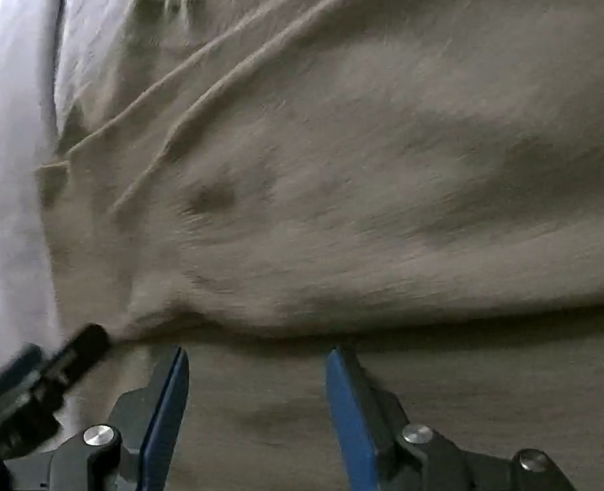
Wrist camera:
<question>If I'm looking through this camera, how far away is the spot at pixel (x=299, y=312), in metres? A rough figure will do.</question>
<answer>~0.14 m</answer>
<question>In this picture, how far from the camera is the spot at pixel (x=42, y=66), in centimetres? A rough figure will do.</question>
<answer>~32 cm</answer>
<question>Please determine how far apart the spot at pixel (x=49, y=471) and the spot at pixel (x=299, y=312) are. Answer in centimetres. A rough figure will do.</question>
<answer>~9 cm</answer>
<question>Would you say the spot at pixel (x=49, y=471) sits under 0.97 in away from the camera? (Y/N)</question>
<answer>N</answer>
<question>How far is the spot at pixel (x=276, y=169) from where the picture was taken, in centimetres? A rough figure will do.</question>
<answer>~15 cm</answer>
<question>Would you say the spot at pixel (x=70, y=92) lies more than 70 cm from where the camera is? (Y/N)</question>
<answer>N</answer>
